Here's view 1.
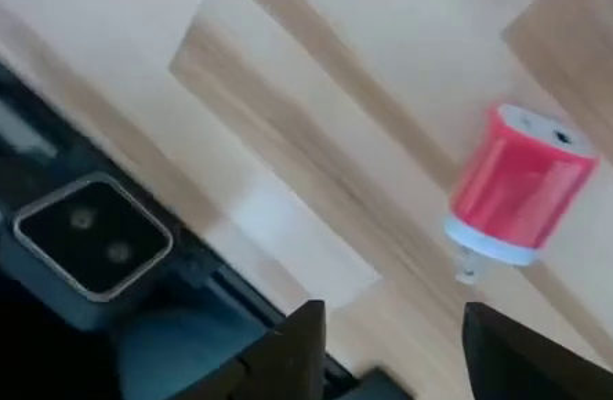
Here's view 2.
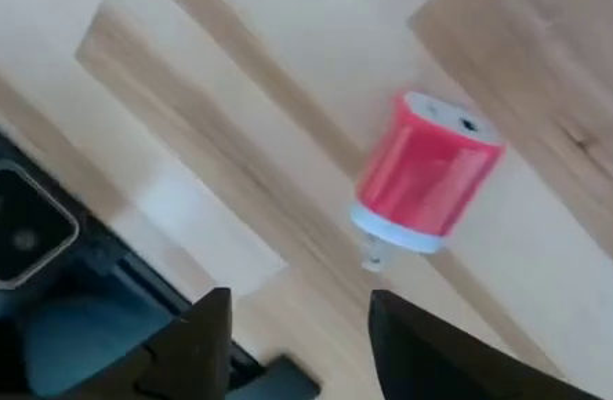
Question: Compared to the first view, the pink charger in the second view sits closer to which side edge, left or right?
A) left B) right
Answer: A

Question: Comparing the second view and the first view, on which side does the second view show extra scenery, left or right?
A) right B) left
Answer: A

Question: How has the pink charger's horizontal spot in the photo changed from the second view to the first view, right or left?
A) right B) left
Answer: A

